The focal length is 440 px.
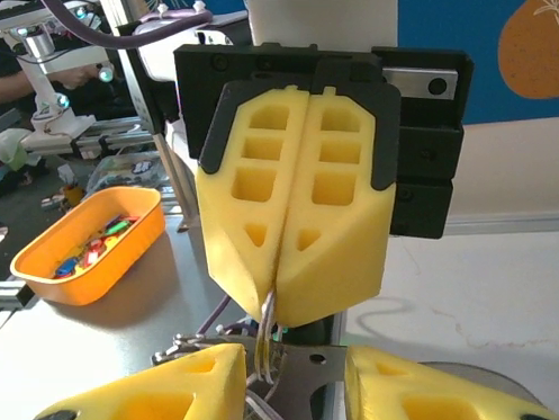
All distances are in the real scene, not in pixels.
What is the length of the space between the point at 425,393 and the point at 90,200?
2.729 ft

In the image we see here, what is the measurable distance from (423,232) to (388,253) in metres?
0.498

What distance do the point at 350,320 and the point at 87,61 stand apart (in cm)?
63.0

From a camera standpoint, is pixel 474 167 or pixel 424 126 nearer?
pixel 424 126

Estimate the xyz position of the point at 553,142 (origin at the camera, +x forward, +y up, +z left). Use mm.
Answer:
(655, 102, -416)

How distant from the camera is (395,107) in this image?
0.122 m

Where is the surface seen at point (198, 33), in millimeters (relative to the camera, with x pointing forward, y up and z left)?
(332, 133, 61)

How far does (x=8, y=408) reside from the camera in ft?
1.801

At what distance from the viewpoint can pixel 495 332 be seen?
506mm

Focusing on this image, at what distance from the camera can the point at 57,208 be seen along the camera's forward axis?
2.731 meters

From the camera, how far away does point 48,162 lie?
3.192m

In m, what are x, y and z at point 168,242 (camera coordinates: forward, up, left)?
(0.776, -0.057, 0.194)

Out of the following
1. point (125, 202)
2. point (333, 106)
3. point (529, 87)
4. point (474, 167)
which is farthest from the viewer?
point (125, 202)

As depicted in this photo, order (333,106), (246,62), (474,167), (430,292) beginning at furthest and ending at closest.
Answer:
1. (474,167)
2. (430,292)
3. (246,62)
4. (333,106)

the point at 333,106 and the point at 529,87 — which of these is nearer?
the point at 333,106

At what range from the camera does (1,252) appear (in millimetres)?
2424

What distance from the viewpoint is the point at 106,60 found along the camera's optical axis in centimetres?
77.8

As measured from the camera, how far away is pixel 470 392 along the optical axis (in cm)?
7.0

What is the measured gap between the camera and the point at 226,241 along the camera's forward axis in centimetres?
10.2

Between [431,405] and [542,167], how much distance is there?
0.731 meters

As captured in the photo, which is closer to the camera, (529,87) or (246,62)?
(246,62)

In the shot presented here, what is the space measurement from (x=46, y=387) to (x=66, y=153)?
85.3cm

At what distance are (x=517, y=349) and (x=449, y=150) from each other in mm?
425
